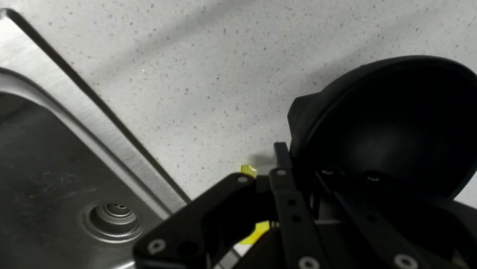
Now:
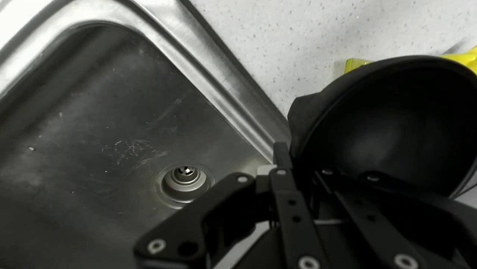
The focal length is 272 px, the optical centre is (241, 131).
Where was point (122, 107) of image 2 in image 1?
[53, 143]
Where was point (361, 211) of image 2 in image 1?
on the gripper
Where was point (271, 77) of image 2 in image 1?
[175, 162]
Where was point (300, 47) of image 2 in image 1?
[204, 142]
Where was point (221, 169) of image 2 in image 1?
[151, 212]
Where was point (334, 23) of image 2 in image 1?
[238, 128]
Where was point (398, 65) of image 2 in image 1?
on the gripper
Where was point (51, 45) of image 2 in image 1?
out of view
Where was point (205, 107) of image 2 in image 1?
hidden
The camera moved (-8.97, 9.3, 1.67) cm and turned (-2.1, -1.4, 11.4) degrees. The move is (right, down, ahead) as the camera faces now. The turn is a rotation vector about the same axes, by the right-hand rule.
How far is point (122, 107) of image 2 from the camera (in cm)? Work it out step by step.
In image 1: (53, 143)
Lens distortion: small
Corrected for the turn = (53, 143) rotated by (2.1, 1.4, -11.4) degrees = (68, 169)
Shift in y = 169 − 107 = 62 px
Pixels from centre = 169 − 131 = 38 px
Depth = (focal length × move down − pixels from centre × move ahead) ÷ shift = (272 × 9.3 − 38 × 1.67) ÷ 62 = (2529.6 − 63.46) ÷ 62 = 2466.14 ÷ 62 = 39.8 cm
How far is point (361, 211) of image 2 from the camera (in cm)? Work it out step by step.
In image 1: it moves with the camera, so can't triangulate
Estimated depth ≈ 9.1 cm
